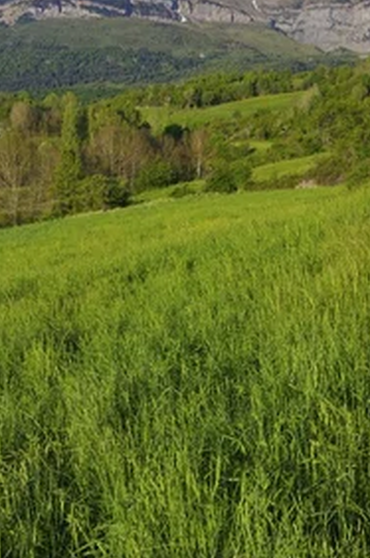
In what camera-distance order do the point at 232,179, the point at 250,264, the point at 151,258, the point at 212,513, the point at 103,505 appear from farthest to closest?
1. the point at 232,179
2. the point at 151,258
3. the point at 250,264
4. the point at 103,505
5. the point at 212,513

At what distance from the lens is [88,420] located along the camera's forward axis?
3.57m

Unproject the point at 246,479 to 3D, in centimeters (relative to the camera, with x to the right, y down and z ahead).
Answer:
(24, 77, 259)

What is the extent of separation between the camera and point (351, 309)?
185 inches

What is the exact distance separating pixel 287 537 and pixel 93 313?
210 inches

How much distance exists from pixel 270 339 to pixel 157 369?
765mm

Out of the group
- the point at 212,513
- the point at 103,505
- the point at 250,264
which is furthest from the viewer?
the point at 250,264

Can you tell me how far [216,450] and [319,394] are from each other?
0.56 meters

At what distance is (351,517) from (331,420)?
0.68m

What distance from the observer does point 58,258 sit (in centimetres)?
1727

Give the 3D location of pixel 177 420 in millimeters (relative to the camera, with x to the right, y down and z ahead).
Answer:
(-35, 712, 3452)

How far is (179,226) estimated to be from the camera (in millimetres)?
22500

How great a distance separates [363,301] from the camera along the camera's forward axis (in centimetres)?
491

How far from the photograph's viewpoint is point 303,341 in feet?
13.4

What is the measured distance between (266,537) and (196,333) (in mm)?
3276

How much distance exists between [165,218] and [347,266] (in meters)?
21.8

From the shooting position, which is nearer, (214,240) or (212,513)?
(212,513)

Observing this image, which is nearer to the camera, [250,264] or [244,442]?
[244,442]

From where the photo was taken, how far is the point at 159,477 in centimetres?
262

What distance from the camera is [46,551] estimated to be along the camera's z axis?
2645mm

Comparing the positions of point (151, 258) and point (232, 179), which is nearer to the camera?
point (151, 258)

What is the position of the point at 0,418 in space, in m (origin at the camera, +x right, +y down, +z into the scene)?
(-1.05, 0.81, 4.08)

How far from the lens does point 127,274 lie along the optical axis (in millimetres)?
10782
